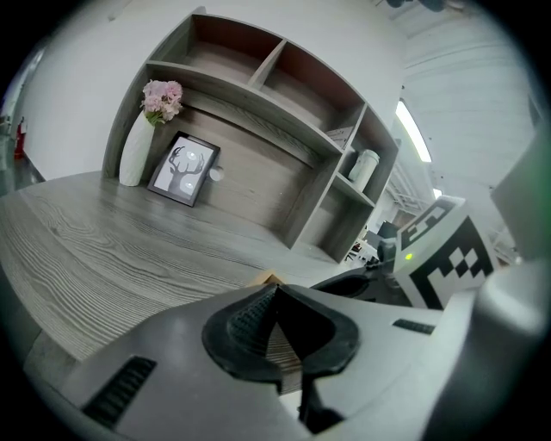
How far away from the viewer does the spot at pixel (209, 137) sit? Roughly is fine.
Around 34 centimetres.

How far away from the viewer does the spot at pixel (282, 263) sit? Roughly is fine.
Around 30 centimetres.

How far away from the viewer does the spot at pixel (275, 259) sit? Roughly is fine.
Around 30 centimetres.

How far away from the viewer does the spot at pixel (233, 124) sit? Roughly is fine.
Around 34 centimetres.

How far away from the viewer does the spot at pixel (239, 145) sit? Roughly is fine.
Around 37 centimetres.

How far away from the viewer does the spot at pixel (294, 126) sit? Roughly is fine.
Around 31 centimetres.

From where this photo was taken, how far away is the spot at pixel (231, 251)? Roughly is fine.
Around 25 centimetres.

